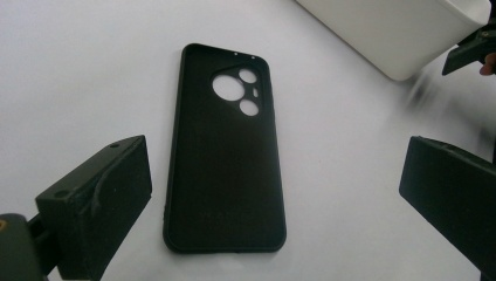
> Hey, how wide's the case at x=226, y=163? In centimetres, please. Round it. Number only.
8
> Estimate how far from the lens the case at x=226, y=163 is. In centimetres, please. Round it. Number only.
18
